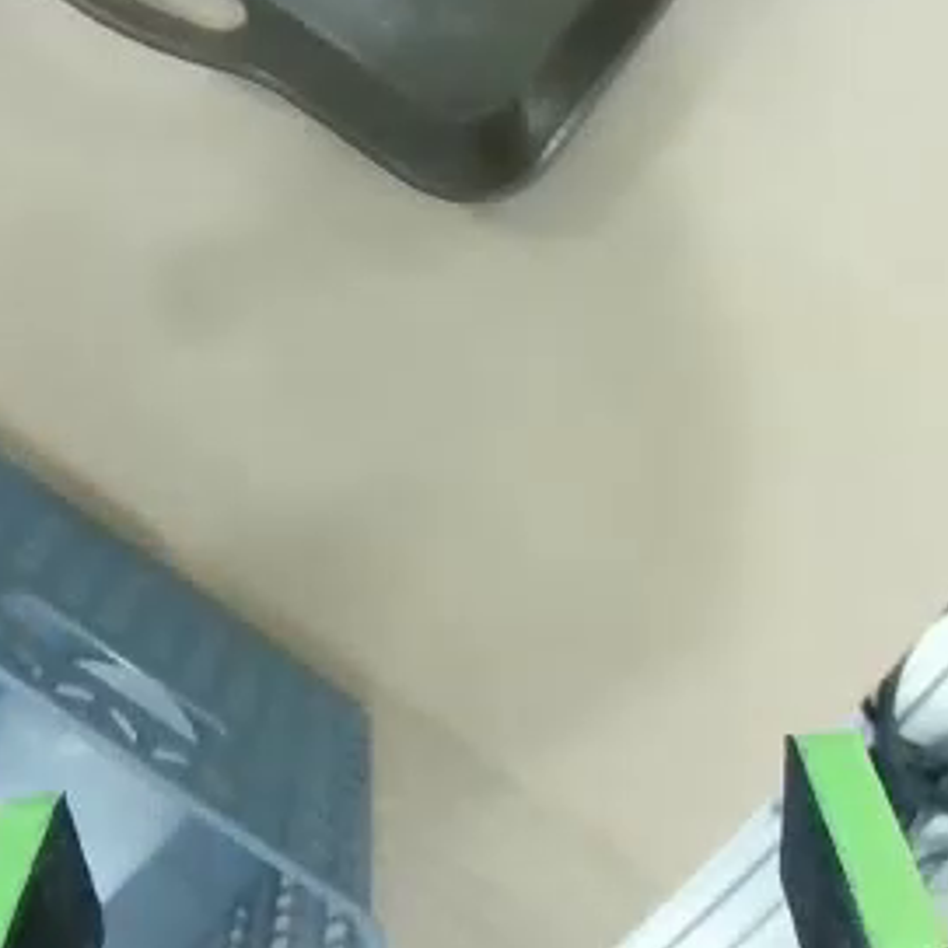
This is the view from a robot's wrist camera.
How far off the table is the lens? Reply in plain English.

The camera is at 41.3 cm.

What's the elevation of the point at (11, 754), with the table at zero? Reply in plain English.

Its height is 4.1 cm.

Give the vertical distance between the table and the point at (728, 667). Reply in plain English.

Its height is 0.0 cm.

